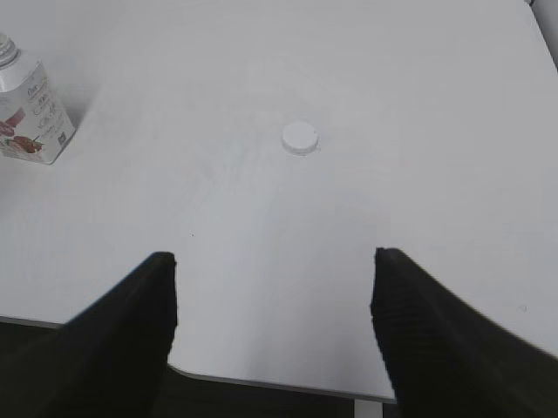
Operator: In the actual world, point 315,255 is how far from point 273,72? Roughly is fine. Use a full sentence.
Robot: The straight-line distance between point 315,255 and point 273,72 is 26 cm.
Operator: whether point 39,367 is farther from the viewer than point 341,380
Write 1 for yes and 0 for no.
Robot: 0
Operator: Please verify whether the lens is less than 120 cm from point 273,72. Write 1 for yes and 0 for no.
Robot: 1
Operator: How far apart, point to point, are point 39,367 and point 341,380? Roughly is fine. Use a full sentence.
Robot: In the real scene, point 39,367 and point 341,380 are separated by 30 cm, point to point.
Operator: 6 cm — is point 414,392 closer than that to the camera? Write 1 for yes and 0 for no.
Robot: 0
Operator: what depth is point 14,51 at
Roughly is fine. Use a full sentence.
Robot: In camera coordinates, point 14,51 has a depth of 37 cm.
